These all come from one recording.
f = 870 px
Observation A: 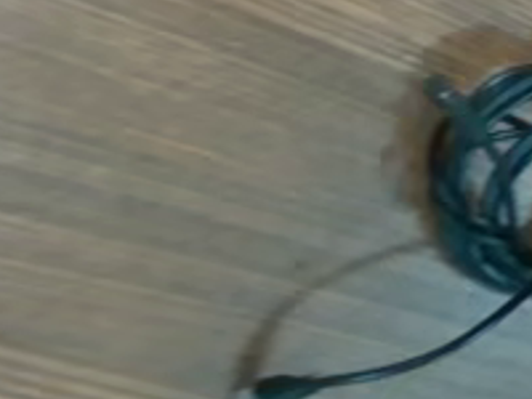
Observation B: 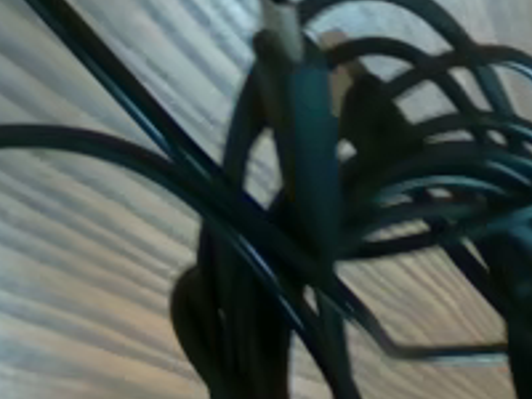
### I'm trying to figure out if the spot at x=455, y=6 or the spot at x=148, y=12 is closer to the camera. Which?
spot at x=148, y=12

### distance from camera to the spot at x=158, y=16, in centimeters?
19.0

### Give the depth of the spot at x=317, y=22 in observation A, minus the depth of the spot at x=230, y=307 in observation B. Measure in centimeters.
14.8

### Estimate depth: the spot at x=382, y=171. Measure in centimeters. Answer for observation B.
12.6

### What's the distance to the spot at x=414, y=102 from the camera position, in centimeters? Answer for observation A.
28.8

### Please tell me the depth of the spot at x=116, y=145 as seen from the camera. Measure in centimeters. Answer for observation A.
26.5

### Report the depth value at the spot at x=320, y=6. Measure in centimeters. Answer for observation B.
20.0

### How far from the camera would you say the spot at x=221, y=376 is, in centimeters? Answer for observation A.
29.2

